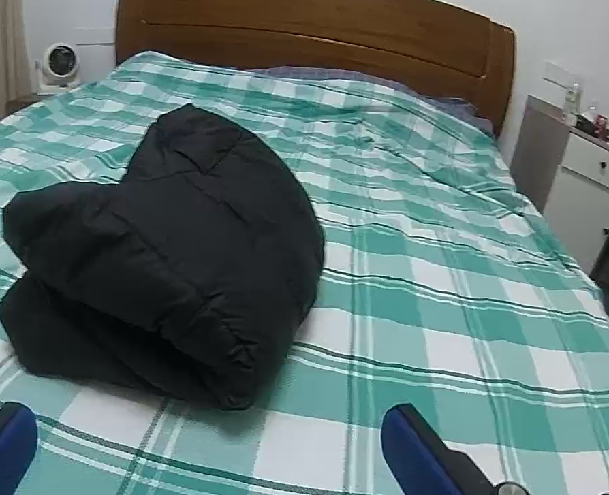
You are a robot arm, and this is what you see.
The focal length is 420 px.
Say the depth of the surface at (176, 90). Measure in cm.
146.0 centimeters.

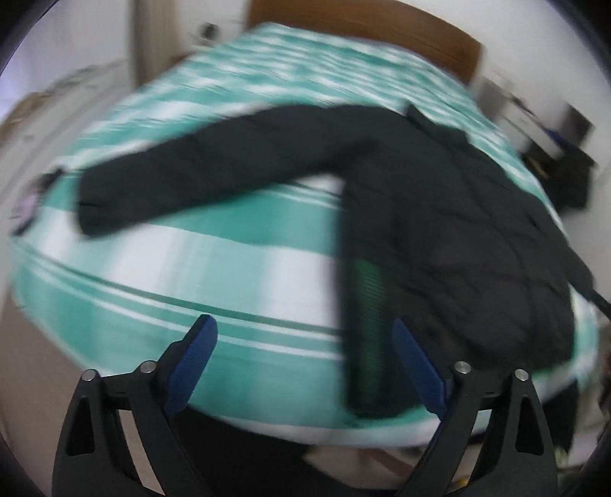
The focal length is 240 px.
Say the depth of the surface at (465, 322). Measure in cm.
19.5 centimeters.

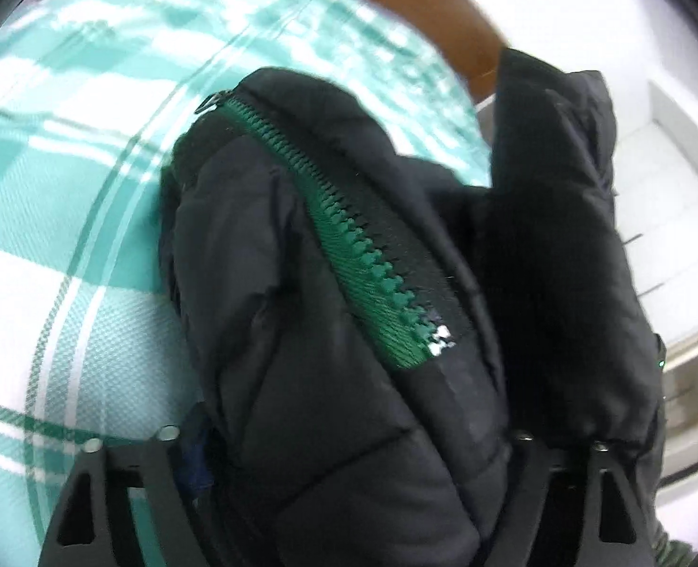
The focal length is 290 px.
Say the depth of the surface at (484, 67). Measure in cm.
128.6 centimeters.

